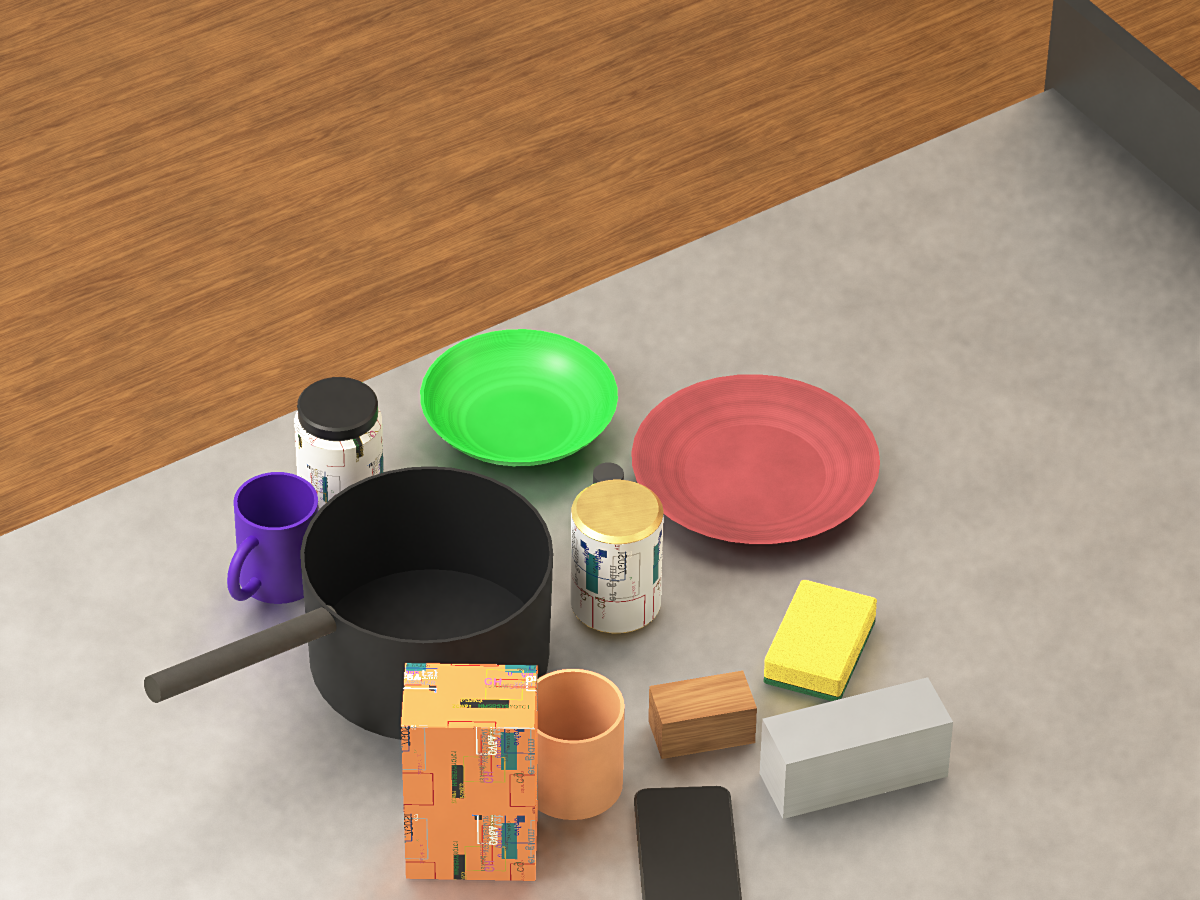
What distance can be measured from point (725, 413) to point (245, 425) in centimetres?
128.8

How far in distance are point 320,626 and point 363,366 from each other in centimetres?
161.3

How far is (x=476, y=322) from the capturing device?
16.366ft

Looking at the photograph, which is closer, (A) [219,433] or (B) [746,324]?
(B) [746,324]

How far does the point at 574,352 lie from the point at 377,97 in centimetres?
165.3

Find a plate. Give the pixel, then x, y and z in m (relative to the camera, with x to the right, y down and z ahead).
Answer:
(756, 458), at (0.133, 0.007, 3.639)

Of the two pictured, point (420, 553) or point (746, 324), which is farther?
point (746, 324)

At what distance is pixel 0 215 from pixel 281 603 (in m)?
1.72

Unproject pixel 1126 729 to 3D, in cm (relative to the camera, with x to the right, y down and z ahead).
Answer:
(41.9, 22.3, 341.8)

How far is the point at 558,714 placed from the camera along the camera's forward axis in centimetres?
336.8

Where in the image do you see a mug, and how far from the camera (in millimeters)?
(270, 537), 3460 millimeters

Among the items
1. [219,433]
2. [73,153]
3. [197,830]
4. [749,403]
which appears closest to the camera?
[197,830]

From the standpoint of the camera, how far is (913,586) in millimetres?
3534

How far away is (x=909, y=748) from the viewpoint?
3339 millimetres

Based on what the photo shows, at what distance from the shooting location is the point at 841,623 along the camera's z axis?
346.2cm

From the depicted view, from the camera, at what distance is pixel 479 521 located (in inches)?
137.38

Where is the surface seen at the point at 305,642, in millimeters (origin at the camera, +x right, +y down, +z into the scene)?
(-229, 150, 3332)

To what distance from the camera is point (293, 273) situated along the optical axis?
198.78 inches

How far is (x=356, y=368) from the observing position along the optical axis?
492.8 cm
